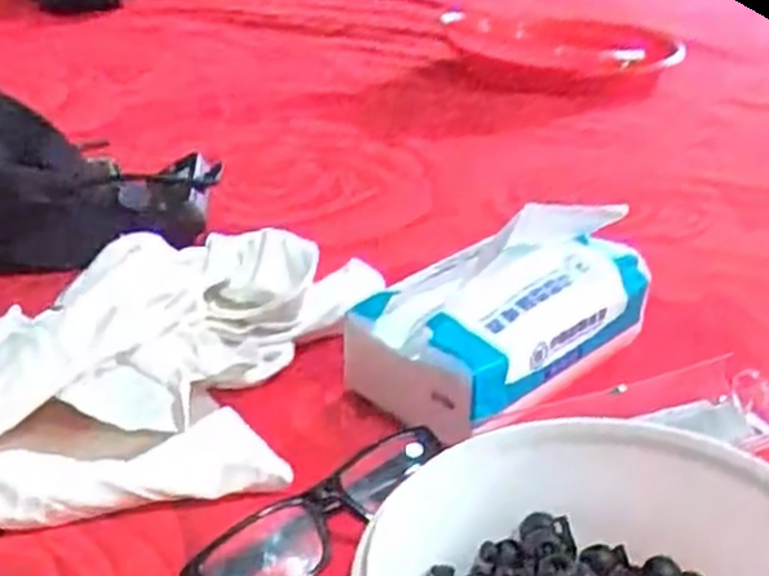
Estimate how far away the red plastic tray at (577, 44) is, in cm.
112.5
